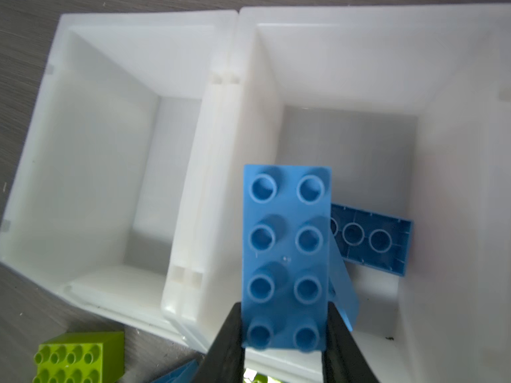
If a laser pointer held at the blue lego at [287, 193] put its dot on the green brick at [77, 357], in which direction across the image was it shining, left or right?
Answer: left
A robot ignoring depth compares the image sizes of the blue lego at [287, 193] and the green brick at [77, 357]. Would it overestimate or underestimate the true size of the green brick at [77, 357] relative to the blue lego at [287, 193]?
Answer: underestimate
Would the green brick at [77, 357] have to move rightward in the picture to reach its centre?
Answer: yes
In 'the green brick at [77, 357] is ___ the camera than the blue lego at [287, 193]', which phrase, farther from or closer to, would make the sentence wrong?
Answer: closer to
